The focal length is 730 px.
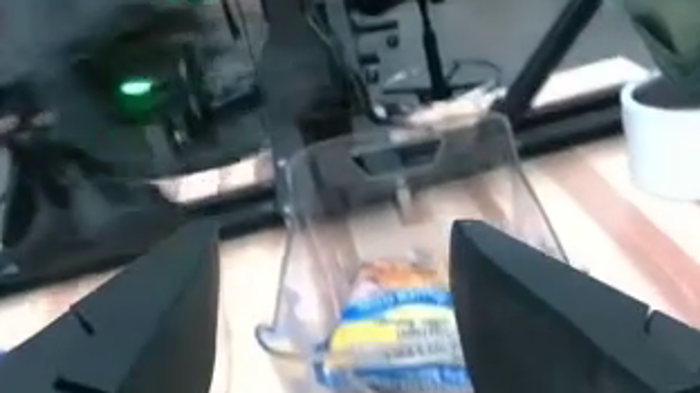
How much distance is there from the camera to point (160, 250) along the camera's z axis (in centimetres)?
9.3

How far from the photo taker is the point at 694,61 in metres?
0.577

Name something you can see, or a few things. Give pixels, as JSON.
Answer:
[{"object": "blue-yellow packet", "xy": [404, 340]}]

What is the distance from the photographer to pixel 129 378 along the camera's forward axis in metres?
0.062

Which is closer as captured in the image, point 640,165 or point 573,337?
point 573,337

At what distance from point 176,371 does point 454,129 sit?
1.682 ft

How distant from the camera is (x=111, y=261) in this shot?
2.232 feet

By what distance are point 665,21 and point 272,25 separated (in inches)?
12.10

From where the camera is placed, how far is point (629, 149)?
0.635 metres

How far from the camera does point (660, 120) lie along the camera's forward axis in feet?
1.928

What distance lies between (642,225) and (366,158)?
0.704 feet

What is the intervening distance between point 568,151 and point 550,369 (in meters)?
0.660

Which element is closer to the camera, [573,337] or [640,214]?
[573,337]

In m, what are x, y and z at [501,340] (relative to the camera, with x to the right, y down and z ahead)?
(0.018, 0.017, 0.091)

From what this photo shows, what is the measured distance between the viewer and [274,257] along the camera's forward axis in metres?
0.648

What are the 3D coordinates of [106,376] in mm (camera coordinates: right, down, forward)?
(-21, 15, 61)

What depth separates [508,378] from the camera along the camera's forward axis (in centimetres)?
9.1

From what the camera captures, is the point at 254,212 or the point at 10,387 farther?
the point at 254,212
